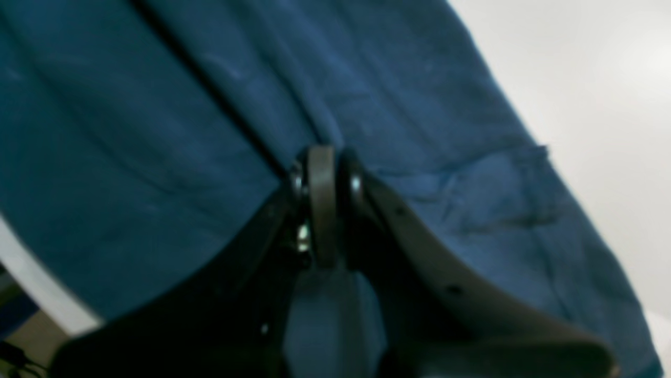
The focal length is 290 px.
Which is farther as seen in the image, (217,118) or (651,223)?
(651,223)

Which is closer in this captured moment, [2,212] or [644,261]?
[2,212]

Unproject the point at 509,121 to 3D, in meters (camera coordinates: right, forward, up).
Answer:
(0.079, 0.131, 0.031)

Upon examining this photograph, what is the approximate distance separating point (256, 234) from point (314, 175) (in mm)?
32

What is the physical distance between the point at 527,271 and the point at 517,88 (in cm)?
8.9

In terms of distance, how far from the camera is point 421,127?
12.5cm

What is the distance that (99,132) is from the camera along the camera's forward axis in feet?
0.362

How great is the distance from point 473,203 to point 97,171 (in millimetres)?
159

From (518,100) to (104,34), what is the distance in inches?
7.04

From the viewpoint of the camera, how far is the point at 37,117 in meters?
0.108

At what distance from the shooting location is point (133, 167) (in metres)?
0.114

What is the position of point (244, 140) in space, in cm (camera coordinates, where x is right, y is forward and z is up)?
(-3.8, 11.9, 2.0)

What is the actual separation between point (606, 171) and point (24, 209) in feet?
0.922

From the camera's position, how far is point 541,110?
14.4cm

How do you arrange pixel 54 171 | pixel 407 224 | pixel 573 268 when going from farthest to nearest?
pixel 573 268 → pixel 54 171 → pixel 407 224

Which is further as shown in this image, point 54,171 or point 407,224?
point 54,171

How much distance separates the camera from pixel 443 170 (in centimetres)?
12.9

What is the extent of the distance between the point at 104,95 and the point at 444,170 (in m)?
0.140

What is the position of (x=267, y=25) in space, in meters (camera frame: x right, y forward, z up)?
(-0.027, 0.111, 0.063)

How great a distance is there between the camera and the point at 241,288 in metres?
0.058

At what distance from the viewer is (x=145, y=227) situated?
11.8 centimetres

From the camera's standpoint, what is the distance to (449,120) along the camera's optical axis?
0.127m

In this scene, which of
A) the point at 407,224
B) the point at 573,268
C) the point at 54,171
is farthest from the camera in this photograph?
the point at 573,268
